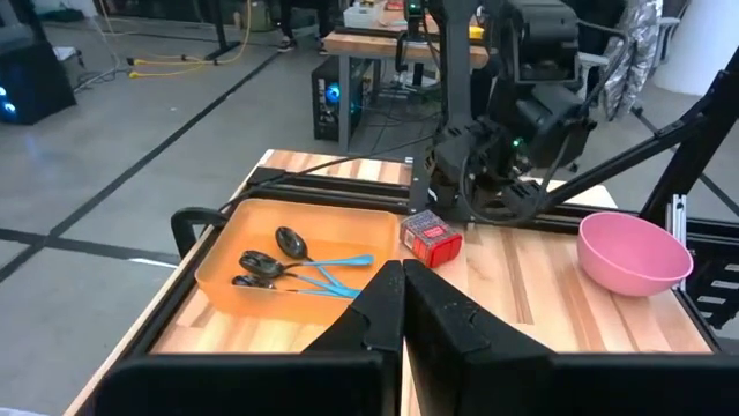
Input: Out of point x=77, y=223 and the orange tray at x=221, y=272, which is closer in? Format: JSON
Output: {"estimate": "orange tray at x=221, y=272"}
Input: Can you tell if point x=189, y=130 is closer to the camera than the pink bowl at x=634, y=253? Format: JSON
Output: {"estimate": false}
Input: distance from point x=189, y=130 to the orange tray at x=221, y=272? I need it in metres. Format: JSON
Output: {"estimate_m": 2.718}
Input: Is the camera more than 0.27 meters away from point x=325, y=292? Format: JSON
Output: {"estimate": true}
